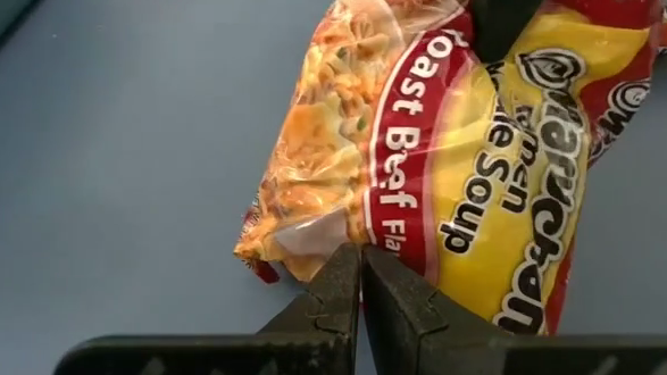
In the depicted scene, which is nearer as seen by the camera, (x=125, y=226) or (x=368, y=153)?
(x=368, y=153)

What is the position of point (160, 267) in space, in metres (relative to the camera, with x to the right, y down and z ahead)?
(-0.070, 0.033, 0.147)

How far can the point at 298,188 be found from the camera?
0.11 metres

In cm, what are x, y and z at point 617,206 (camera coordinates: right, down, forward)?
(11.1, 0.7, 14.5)

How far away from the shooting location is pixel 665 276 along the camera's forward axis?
130 millimetres

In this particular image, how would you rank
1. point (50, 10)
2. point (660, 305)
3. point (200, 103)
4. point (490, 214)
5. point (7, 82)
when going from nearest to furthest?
1. point (490, 214)
2. point (660, 305)
3. point (200, 103)
4. point (7, 82)
5. point (50, 10)

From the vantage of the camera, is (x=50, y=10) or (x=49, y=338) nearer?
(x=49, y=338)

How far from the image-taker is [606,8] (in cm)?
10.8

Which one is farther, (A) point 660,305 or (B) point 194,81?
(B) point 194,81

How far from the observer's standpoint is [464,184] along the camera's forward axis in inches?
3.70

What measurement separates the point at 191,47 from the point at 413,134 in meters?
0.18

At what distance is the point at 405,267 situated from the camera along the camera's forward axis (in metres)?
0.09

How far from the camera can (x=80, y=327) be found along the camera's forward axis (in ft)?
0.45

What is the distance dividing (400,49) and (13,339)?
175 millimetres

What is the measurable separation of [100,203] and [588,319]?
202mm

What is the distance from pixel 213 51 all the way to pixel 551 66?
182 millimetres

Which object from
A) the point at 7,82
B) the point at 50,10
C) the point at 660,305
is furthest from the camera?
the point at 50,10

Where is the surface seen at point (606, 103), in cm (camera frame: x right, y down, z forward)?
(8.1, -2.5, 11.1)

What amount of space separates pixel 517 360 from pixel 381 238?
0.206 feet

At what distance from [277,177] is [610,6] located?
109mm

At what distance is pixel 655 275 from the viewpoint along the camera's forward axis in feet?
0.43

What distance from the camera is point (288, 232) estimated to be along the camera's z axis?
0.347 ft

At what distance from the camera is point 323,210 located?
0.339 feet
